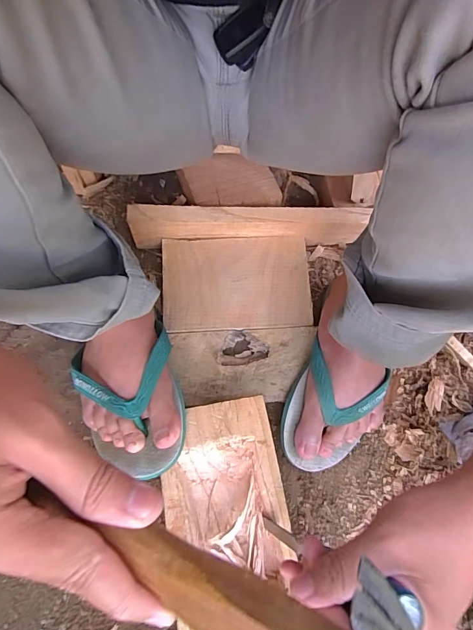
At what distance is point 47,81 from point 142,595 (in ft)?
0.80

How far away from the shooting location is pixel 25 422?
15.3cm

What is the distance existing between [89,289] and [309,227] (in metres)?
0.32

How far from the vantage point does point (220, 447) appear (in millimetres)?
405

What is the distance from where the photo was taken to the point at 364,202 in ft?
1.78

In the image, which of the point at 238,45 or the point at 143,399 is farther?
the point at 143,399

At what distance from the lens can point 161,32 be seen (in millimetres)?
279

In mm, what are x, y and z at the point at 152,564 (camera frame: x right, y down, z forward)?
(-34, 103, 157)

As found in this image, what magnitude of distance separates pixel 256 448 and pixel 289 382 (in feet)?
0.31

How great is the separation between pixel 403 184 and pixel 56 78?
18.2 centimetres

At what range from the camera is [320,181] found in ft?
1.94

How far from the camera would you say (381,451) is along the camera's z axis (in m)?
0.44

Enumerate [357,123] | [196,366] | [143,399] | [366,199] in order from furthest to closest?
[366,199] > [196,366] > [143,399] > [357,123]

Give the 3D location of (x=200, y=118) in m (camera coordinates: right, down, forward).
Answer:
(-0.031, -0.172, 0.351)

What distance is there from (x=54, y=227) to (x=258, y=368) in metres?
0.28

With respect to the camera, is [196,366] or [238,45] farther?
[196,366]

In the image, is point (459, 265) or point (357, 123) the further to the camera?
point (357, 123)

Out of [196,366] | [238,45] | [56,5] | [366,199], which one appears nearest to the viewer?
[56,5]

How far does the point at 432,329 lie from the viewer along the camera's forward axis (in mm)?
238

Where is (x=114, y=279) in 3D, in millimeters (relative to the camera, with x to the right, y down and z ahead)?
(-102, -29, 334)

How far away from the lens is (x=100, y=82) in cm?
23.7

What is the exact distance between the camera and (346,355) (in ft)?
1.37

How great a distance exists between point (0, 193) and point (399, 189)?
195 mm
